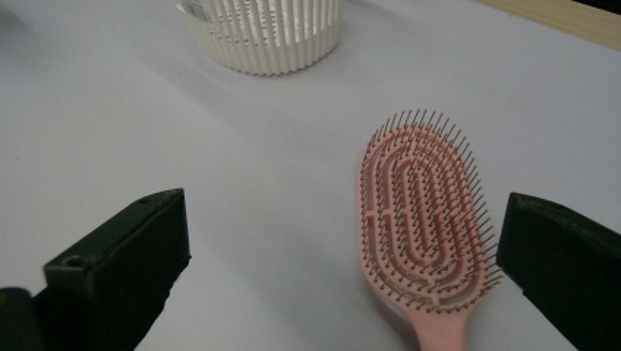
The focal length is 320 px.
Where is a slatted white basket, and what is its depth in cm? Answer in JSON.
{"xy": [265, 37], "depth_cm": 23.4}
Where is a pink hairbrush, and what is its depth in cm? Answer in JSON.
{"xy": [429, 269], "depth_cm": 16.9}
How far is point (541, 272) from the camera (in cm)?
7.6
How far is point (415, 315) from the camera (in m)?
0.153
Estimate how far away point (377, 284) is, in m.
0.169
